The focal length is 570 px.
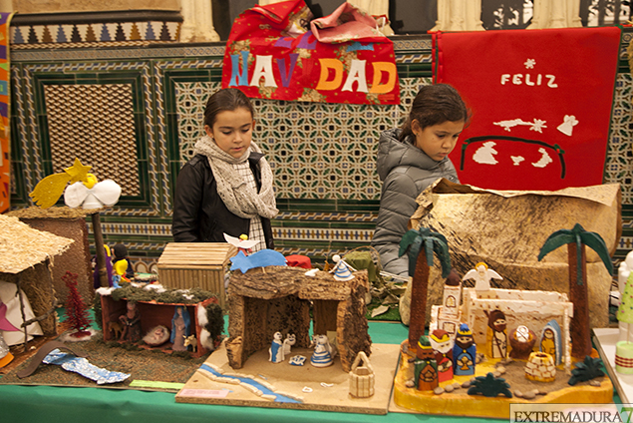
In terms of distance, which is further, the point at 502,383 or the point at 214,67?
the point at 214,67

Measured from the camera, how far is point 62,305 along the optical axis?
2.46 m

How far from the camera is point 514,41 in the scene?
3906 millimetres

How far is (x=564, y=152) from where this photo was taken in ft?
13.1

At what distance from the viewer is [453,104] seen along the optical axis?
2536 mm

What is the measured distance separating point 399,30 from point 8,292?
3.42 metres

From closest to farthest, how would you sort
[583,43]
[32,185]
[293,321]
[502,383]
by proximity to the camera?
[502,383] → [293,321] → [583,43] → [32,185]

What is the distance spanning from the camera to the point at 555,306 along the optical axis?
5.78 feet

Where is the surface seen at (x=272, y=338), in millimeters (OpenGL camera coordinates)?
(-155, -451, -2028)

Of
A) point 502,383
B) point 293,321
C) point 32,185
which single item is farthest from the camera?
point 32,185

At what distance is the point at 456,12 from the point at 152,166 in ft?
8.60

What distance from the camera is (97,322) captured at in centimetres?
220

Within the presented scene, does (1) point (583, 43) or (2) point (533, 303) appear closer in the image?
(2) point (533, 303)

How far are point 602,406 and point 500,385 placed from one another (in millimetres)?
291

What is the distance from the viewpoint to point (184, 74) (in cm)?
442

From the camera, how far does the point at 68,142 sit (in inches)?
183

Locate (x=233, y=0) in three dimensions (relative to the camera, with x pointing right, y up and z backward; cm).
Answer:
(-67, 171, -462)

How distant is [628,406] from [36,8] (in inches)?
188

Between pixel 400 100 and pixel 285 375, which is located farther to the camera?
pixel 400 100

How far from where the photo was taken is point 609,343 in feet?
6.18

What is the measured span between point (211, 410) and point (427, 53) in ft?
10.4

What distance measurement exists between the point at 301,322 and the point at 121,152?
3095 mm

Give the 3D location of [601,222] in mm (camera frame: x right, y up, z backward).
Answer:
(1015, -41, -2016)
